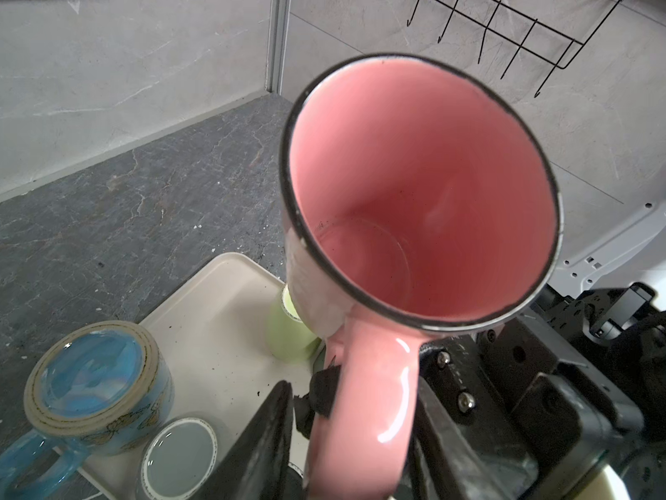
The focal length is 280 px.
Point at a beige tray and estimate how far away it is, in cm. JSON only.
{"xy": [207, 323], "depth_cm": 38.1}
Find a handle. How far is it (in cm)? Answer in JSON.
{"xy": [356, 457], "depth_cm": 6.1}
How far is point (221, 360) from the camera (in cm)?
36.1
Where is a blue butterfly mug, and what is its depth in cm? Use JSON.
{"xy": [98, 386], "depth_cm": 22.2}
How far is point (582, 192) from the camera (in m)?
0.645
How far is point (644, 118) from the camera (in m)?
0.532
